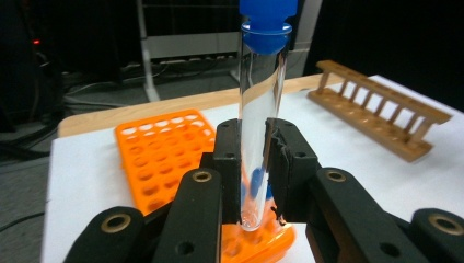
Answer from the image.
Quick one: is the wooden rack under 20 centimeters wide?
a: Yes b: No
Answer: a: Yes
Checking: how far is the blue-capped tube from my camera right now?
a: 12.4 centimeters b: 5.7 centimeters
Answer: b: 5.7 centimeters
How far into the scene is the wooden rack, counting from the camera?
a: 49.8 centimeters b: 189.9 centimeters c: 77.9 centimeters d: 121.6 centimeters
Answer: a: 49.8 centimeters
